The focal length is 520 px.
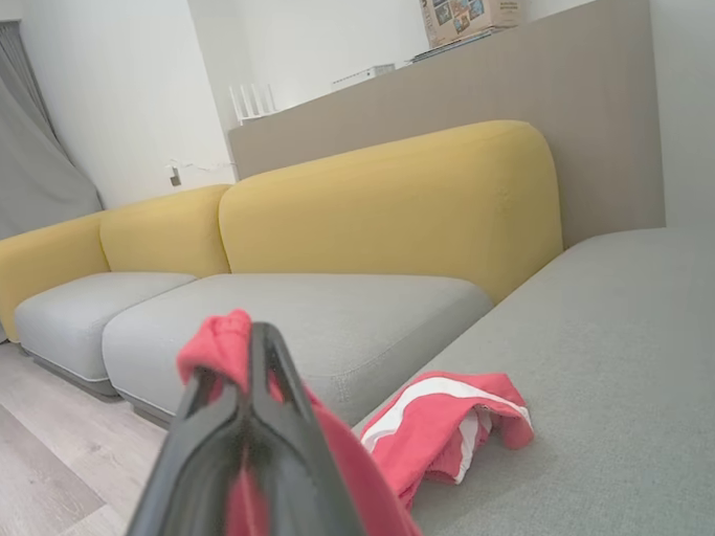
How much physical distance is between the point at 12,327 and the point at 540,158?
2.826m

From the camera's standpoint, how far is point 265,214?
5.935 ft

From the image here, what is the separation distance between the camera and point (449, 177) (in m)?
1.305

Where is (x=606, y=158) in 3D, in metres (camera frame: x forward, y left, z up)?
(1.365, -0.594, 0.266)

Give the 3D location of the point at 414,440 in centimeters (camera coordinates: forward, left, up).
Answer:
(53.2, -5.5, -17.3)

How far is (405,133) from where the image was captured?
167.7cm

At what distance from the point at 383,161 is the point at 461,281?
0.405 meters

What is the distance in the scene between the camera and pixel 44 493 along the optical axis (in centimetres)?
129.3

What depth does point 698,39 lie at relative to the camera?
134.3cm

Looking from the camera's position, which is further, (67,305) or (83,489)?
(67,305)

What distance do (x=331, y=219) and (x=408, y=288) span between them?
46.0cm

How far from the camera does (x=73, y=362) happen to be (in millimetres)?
1863

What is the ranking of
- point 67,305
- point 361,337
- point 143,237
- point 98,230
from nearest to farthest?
point 361,337 → point 67,305 → point 143,237 → point 98,230

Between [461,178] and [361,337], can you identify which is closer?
[361,337]

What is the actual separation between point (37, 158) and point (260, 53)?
187.2 centimetres

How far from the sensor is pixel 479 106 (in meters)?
1.505

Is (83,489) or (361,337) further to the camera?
(83,489)

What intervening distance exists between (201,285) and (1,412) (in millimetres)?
1145

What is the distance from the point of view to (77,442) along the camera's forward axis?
1.561 m

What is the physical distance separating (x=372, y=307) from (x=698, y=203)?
0.913 meters

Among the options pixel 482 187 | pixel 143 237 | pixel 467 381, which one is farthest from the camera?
pixel 143 237

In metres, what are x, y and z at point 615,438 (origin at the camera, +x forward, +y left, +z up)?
(0.591, -0.268, -0.180)

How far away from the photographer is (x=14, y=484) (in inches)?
53.95
